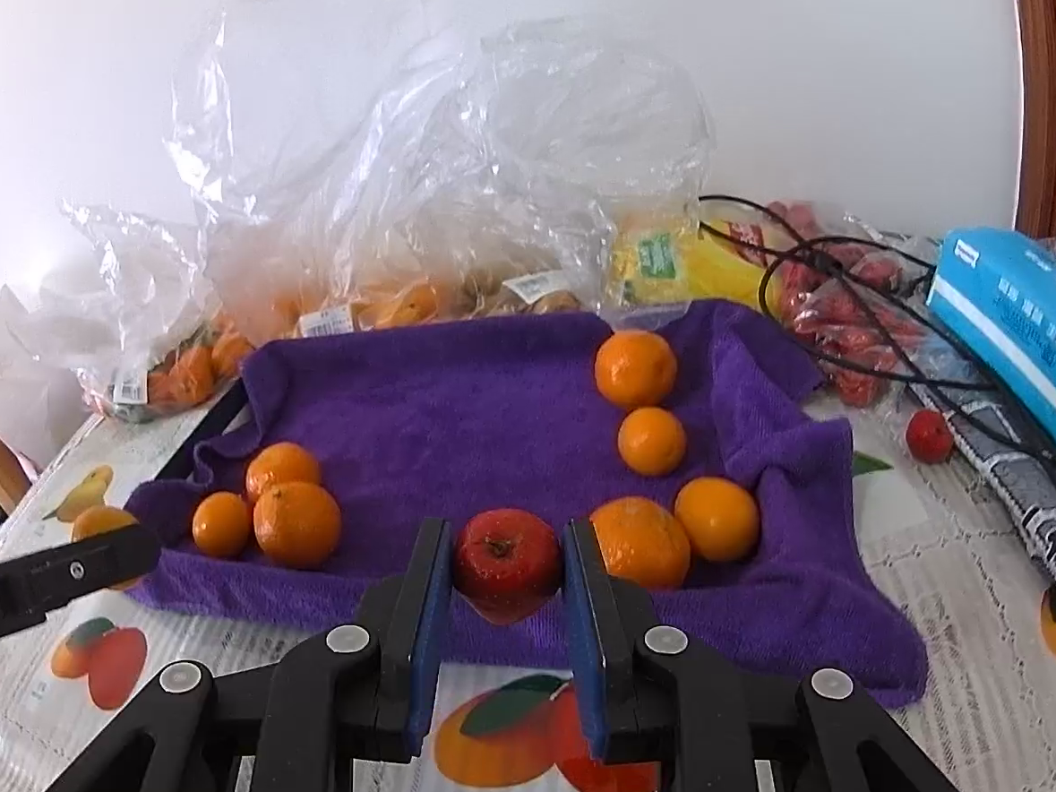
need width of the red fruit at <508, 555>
approximately 0.9 inches
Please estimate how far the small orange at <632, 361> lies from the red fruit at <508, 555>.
approximately 7.6 inches
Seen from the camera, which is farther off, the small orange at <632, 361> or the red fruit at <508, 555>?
the small orange
